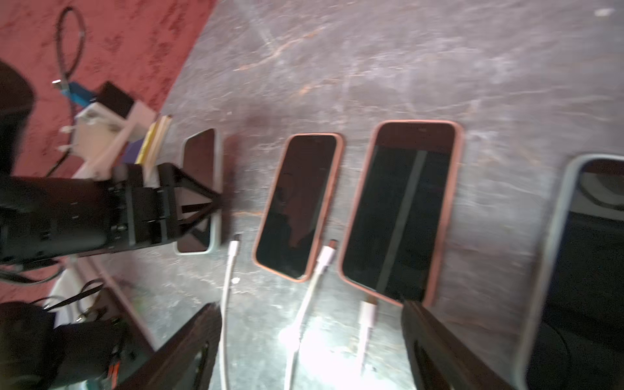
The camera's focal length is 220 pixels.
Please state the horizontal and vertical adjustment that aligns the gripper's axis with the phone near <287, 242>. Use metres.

Move the gripper 0.024 m left and 0.061 m down.

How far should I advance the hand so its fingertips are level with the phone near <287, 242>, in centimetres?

12.3 cm in the pointing direction.

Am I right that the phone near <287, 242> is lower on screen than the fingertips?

No.

